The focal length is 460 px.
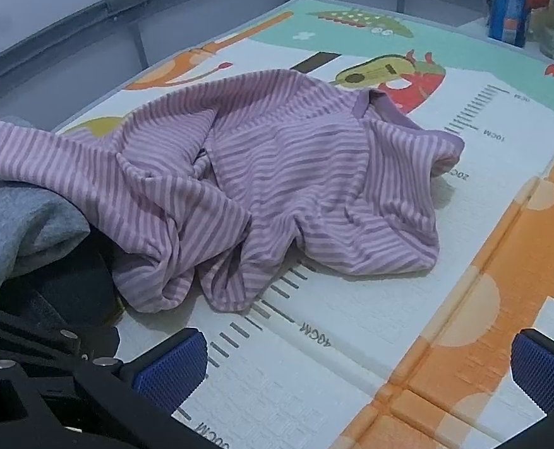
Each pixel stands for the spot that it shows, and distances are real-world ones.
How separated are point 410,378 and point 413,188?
0.159 metres

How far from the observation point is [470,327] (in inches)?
12.52

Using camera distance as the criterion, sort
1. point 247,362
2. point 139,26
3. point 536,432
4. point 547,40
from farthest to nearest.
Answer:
point 139,26 → point 547,40 → point 247,362 → point 536,432

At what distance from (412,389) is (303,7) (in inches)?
30.23

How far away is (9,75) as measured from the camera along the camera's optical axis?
127.4 centimetres

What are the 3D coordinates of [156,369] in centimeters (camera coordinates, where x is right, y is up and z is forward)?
(-2.8, -3.2, 10.0)

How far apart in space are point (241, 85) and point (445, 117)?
0.246 m

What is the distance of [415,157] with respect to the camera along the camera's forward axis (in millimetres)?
372

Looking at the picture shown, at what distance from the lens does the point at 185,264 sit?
13.76 inches

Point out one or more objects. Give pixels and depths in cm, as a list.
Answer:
- grey garment (11, 213): 29.9 cm
- grey padded rail (112, 5): 141.5 cm
- crumpled purple-and-pink striped shirt (264, 174): 40.5 cm

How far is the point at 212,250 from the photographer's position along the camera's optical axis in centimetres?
35.6

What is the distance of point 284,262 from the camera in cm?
38.7

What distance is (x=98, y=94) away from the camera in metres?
1.573

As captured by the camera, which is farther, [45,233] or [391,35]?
[391,35]

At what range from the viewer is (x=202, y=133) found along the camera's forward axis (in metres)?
0.500

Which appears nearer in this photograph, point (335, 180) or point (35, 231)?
point (35, 231)

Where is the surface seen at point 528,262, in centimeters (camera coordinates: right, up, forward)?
(20.7, -3.3, 35.1)

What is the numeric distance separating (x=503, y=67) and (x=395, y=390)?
529mm
